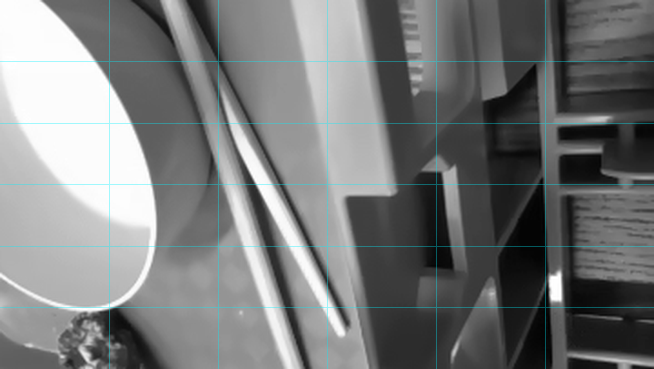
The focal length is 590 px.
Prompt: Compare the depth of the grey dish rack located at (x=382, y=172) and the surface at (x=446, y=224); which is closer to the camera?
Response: The grey dish rack located at (x=382, y=172), by the look of it.

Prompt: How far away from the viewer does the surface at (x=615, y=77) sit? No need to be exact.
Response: The camera is 139 mm from the surface at (x=615, y=77).

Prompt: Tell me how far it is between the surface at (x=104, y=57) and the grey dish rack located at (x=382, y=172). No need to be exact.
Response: 120 mm

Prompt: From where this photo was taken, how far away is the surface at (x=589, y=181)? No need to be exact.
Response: It's about 138 mm away.

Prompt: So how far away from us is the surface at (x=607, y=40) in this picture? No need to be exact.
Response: It's 137 mm away.

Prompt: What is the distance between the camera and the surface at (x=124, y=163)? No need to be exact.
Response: The surface at (x=124, y=163) sits about 235 mm away.

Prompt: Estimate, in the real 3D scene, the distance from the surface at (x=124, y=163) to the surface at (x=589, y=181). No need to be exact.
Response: The distance is about 172 mm.

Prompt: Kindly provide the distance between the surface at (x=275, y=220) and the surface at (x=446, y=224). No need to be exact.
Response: Around 133 mm, point to point.

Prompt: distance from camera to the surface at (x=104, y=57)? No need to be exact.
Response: Around 160 mm.

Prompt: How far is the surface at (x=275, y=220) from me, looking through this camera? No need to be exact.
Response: I'd estimate 215 mm.

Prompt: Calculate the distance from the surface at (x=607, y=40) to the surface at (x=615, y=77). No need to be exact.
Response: Somewhere around 9 mm.

